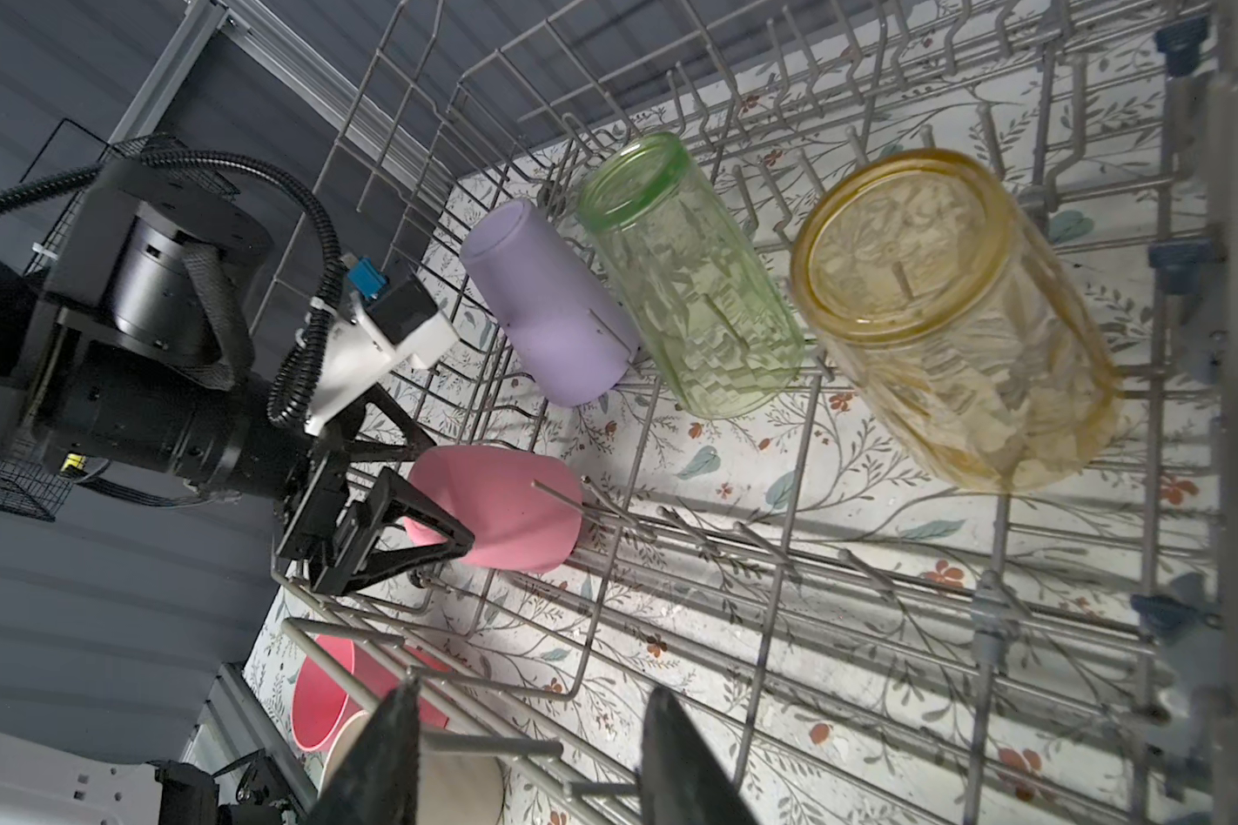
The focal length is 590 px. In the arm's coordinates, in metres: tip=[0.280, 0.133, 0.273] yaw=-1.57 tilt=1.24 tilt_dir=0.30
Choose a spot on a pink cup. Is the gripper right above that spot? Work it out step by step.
Pink cup: at (474, 478)
Going straight down, the gripper lands at: (935, 819)
Offset right in the image ≈ -0.168 m
Offset up in the image ≈ 0.162 m
Image right, in the arm's axes = (cos(yaw), sin(yaw)) = (cos(-1.57), sin(-1.57)) = (0.001, -1.000)
Image up, in the arm's axes = (-sin(yaw), cos(yaw)) = (1.000, 0.001)
Move = offset right × image right + offset up × image up = -0.168 × (0.001, -1.000) + 0.162 × (1.000, 0.001) = (0.162, 0.168) m
Target = tip + move = (0.280, 0.133) + (0.162, 0.168) = (0.442, 0.301) m
Distance to move = √(0.162² + 0.168²) = 0.233 m
Lined up (within 0.02 m)? 0.233 ≥ 0.02, so no
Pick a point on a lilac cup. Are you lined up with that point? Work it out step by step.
Lilac cup: at (573, 337)
Going straight down, the gripper lands at: (935, 819)
Offset right in the image ≈ -0.106 m
Offset up in the image ≈ 0.251 m
Image right, in the arm's axes = (cos(yaw), sin(yaw)) = (cos(-1.57), sin(-1.57)) = (0.001, -1.000)
Image up, in the arm's axes = (-sin(yaw), cos(yaw)) = (1.000, 0.001)
Move = offset right × image right + offset up × image up = -0.106 × (0.001, -1.000) + 0.251 × (1.000, 0.001) = (0.251, 0.106) m
Target = tip + move = (0.280, 0.133) + (0.251, 0.106) = (0.531, 0.239) m
Distance to move = √(0.251² + 0.106²) = 0.272 m
Lined up (within 0.02 m)? 0.272 ≥ 0.02, so no
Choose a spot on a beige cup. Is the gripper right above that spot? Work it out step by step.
Beige cup: at (463, 790)
Going straight down, the gripper lands at: (935, 819)
Offset right in the image ≈ -0.255 m
Offset up in the image ≈ 0.021 m
Image right, in the arm's axes = (cos(yaw), sin(yaw)) = (cos(-1.57), sin(-1.57)) = (0.001, -1.000)
Image up, in the arm's axes = (-sin(yaw), cos(yaw)) = (1.000, 0.001)
Move = offset right × image right + offset up × image up = -0.255 × (0.001, -1.000) + 0.021 × (1.000, 0.001) = (0.021, 0.255) m
Target = tip + move = (0.280, 0.133) + (0.021, 0.255) = (0.301, 0.388) m
Distance to move = √(0.021² + 0.255²) = 0.256 m
Lined up (within 0.02 m)? 0.256 ≥ 0.02, so no
